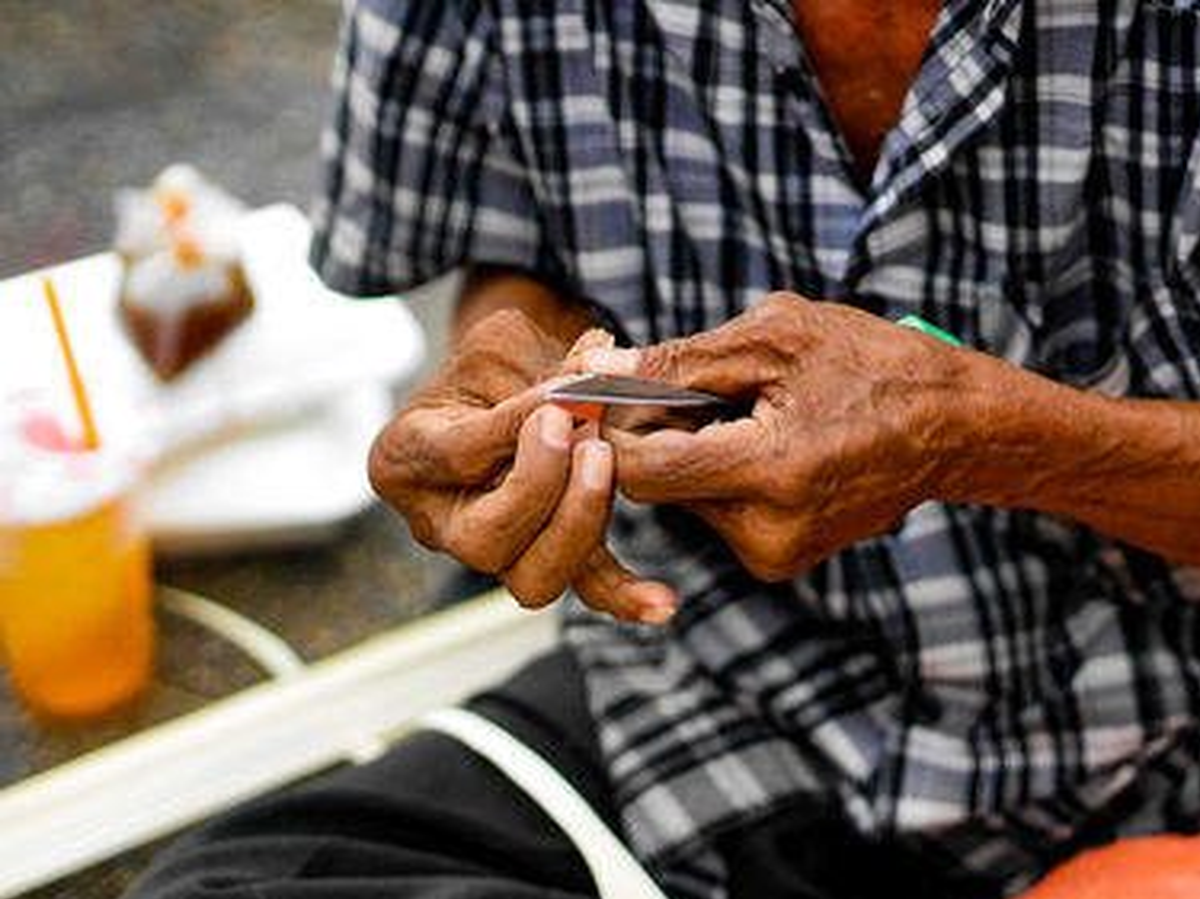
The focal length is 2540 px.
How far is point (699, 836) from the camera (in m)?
1.104
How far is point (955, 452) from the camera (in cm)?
90.6
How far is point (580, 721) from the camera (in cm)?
115.4
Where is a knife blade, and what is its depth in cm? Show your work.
Position in the image: (632, 395)
Endpoints: (545, 391), (744, 407)
Size in the image = sqrt((744 - 545)^2 + (407 - 391)^2) = 200 px
True size ≈ 6.8 cm
Depth = focal length * true size / size in the image = 2540 * 6.8 / 200 = 86.4 cm
